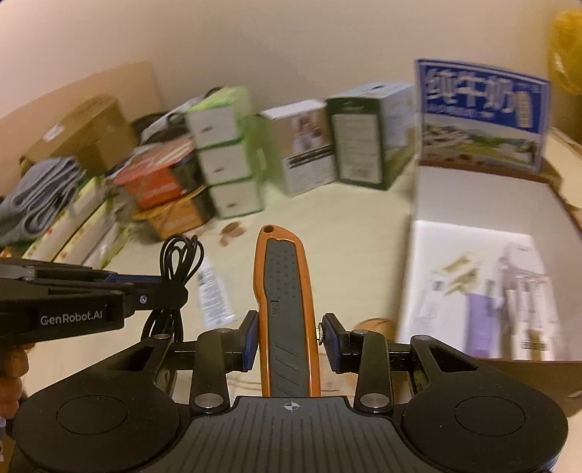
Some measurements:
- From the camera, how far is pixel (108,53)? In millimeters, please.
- Around 1114 millimeters
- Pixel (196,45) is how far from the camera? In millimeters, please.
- Around 1085 millimeters
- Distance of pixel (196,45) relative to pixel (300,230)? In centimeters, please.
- Around 118.1 centimeters
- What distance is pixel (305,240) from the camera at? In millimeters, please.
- Around 491 millimeters
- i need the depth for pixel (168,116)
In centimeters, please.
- Around 95.7 centimeters
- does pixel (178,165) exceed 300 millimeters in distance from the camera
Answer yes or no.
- Yes
